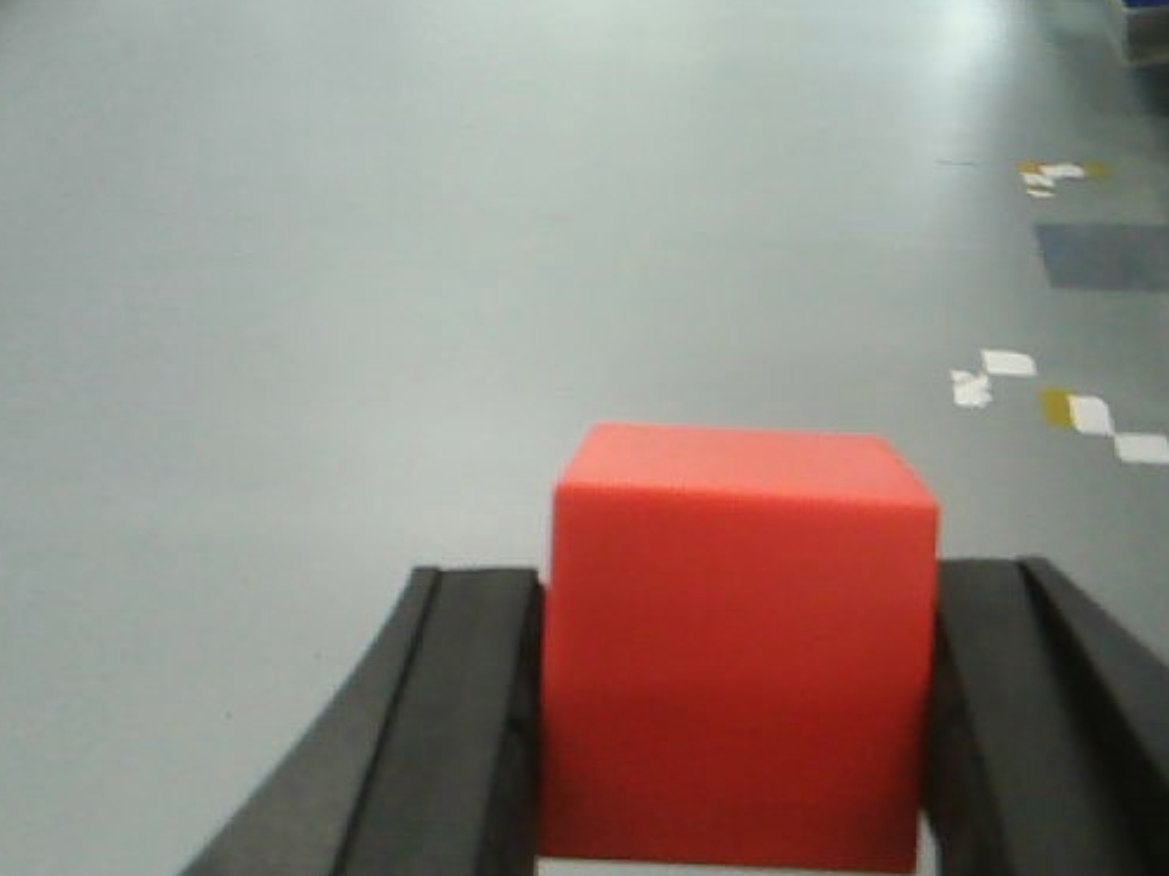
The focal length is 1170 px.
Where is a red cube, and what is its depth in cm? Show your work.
Pixel: (742, 593)
Edges: (547, 638), (929, 656)
Apparent size = √((929 − 547)² + (656 − 638)²) = 382 px
Physical size ≈ 3.5 cm
Distance = focal length × physical size / apparent size = 1170 × 3.5 / 382 = 10.7 cm
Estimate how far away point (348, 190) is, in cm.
198.8
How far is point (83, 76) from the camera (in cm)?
231.2
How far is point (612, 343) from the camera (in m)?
1.677
